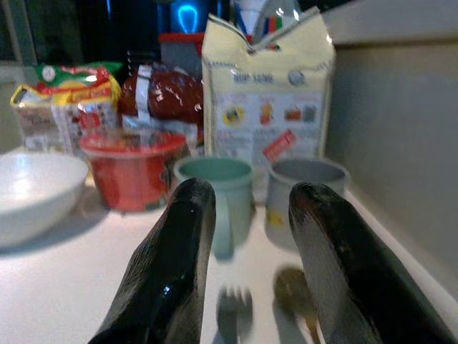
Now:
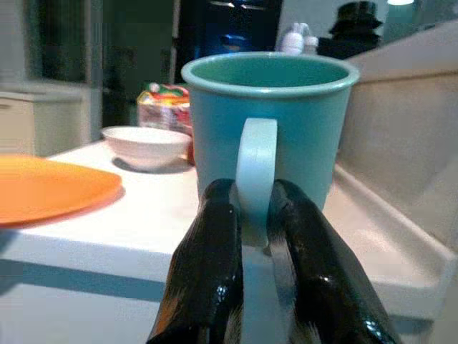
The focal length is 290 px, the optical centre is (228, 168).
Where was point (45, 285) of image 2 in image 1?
out of view
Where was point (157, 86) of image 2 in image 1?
[53, 71]
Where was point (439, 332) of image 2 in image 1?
out of view
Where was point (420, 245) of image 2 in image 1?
out of view
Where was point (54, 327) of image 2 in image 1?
out of view
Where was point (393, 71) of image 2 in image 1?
out of view
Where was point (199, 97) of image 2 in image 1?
moved
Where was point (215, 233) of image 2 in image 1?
on the gripper
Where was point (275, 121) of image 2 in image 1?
moved
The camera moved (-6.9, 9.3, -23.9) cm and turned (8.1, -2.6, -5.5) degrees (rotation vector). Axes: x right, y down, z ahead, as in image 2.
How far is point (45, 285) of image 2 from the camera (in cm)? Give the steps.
Same point in image 1: out of view, so can't triangulate
Estimated depth ~ 30.3 cm
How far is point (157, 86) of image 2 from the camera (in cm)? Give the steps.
Same point in image 1: (53, 71)
Lens distortion: small
Corrected for the turn = (53, 71) rotated by (-8.1, 2.6, 5.5) degrees = (84, 102)
Parallax in x = 84 - 157 = -73 px
Pixels from centre = 84 - 228 = -144 px
Depth = (focal length * move right - pixels from centre * move ahead) / parallax = (290 * (-6.9) - (-144) * (-23.9)) / (-73) = (-2001 - 3441.6) / (-73) = -5442.6 / (-73) = 74.6 cm
